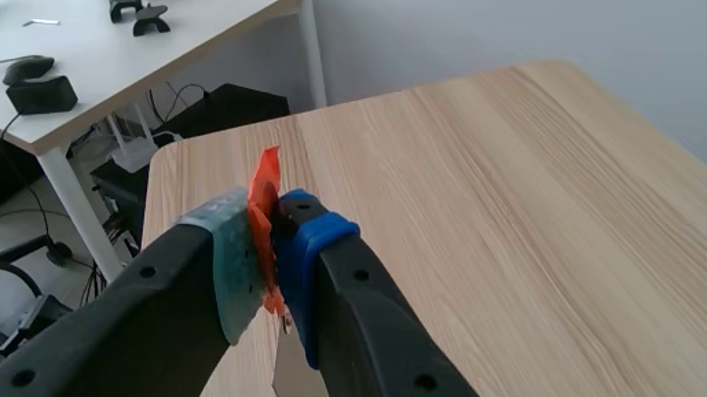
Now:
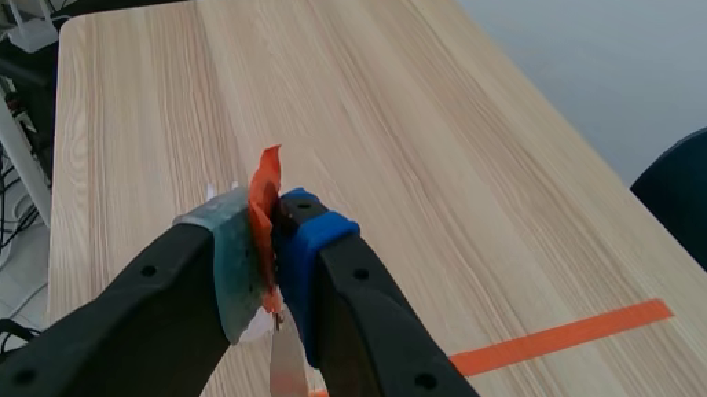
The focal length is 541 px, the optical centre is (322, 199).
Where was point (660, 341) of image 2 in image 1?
out of view
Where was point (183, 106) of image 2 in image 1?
hidden
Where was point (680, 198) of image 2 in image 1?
out of view
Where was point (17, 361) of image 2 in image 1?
on the gripper
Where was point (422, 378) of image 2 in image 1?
on the gripper
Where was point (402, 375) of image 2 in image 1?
on the gripper
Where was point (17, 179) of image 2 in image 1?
hidden
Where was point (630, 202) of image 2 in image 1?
out of view
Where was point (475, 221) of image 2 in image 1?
out of view
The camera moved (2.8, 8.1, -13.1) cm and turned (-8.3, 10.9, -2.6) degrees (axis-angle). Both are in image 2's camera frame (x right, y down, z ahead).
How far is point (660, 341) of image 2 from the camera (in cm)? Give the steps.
Same point in image 1: out of view, so can't triangulate
Estimated depth ~ 46.7 cm
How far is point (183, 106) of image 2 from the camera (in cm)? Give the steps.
Same point in image 1: hidden, so can't triangulate
Estimated depth ~ 67.1 cm
